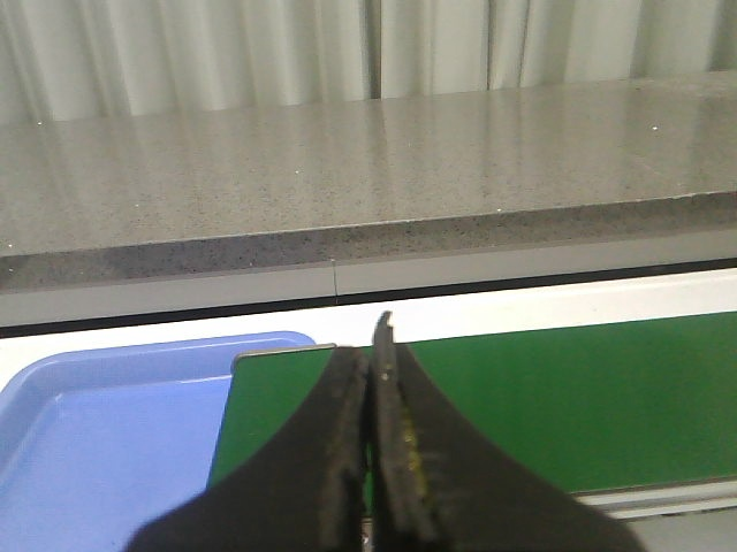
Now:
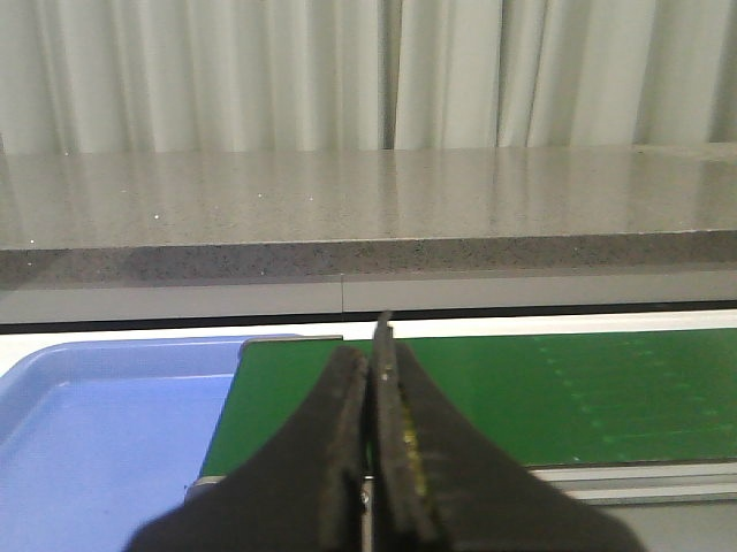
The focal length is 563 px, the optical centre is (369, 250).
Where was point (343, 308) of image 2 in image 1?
[337, 291]
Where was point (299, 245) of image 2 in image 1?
[287, 234]
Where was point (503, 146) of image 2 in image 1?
[495, 88]
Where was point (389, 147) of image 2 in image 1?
[377, 96]
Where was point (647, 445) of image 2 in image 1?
[645, 464]
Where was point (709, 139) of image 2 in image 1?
[710, 67]
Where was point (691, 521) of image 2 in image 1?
[688, 531]
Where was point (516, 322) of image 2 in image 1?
[512, 296]
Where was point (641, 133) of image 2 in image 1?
[639, 63]
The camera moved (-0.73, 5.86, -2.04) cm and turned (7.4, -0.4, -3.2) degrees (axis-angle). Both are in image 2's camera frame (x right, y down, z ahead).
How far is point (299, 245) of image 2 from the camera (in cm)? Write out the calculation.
Match in image 1: (287, 234)
Lens distortion: small
Without the rotation = (287, 234) rotated by (-7.4, 0.4, 3.2) degrees = (290, 302)
Parallax in y = 302 - 245 = 57 px
Pixels from centre = 302 - 250 = 52 px
Depth = (focal length * move down - pixels from centre * move ahead) / parallax = (563 * 5.86 - 52 * (-2.04)) / 57 = (3299.18 - (-106.08)) / 57 = 3405.26 / 57 = 59.7 cm
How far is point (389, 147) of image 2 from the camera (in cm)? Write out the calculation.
Match in image 1: (377, 96)
Lens distortion: small
Without the rotation = (377, 96) rotated by (-7.4, 0.4, 3.2) degrees = (387, 173)
Parallax in y = 173 - 147 = 26 px
Pixels from centre = 173 - 250 = -77 px
Depth = (focal length * move down - pixels from centre * move ahead) / parallax = (563 * 5.86 - (-77) * (-2.04)) / 26 = (3299.18 - 157.08) / 26 = 3142.1 / 26 = 120.8 cm
